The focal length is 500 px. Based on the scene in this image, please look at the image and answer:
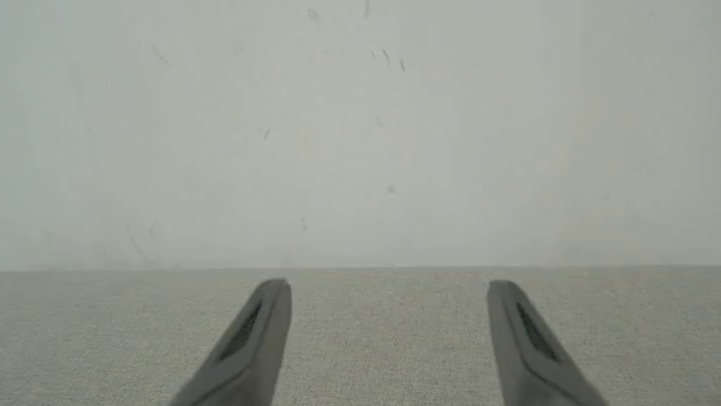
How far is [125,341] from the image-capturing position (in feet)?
1.382

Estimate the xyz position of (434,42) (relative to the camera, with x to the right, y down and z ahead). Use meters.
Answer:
(0.087, -0.183, 0.596)

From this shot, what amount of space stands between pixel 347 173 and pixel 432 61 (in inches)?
6.81

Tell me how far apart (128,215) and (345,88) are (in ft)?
1.236

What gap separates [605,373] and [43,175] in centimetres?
78.1

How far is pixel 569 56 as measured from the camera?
0.570 meters

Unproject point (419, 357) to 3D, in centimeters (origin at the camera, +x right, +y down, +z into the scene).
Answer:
(4.3, 11.1, 34.8)

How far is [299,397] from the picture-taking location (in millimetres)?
315

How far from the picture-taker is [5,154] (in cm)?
75.9

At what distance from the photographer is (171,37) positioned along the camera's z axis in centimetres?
65.7

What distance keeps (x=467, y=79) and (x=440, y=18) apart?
0.238 feet

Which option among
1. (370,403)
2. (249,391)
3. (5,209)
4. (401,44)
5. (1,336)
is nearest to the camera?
(249,391)

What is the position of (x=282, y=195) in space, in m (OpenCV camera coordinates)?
(-0.105, -0.009, 0.694)

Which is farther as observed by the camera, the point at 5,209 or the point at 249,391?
the point at 5,209

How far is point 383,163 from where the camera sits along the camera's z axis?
2.138ft

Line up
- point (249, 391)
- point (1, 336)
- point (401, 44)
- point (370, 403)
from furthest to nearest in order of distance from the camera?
1. point (401, 44)
2. point (1, 336)
3. point (370, 403)
4. point (249, 391)

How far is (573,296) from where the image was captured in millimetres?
416

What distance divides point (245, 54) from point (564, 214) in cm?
44.4

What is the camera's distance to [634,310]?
1.257 feet

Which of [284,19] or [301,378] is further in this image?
[284,19]

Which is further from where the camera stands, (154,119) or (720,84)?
(154,119)

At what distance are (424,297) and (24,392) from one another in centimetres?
32.0

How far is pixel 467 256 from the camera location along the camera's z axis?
2.161 feet
